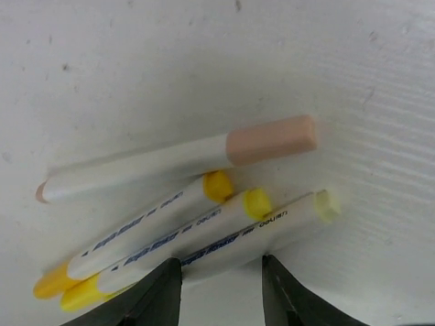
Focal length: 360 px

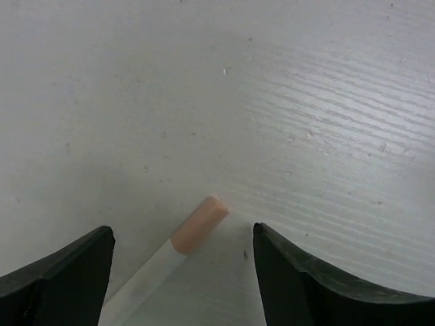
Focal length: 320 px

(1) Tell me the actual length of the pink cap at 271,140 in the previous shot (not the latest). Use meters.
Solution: around 0.031 metres
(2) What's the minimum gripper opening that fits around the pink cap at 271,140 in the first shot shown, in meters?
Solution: Close to 0.012 metres.
